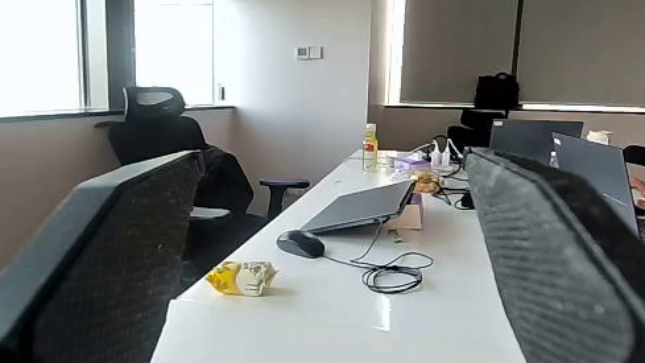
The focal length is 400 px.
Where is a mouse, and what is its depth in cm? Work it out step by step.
Pixel: (298, 243)
Opposite edges: (279, 236), (324, 251)
Span in pixels = sqrt((324 - 279)^2 + (251 - 236)^2) = 47 px
Real span: about 9.6 cm
Depth = focal length * real span / span in pixels = 400 * 9.6 / 47 = 81.7 cm
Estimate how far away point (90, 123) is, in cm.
151.0
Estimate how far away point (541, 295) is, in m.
0.065
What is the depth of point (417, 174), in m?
1.365
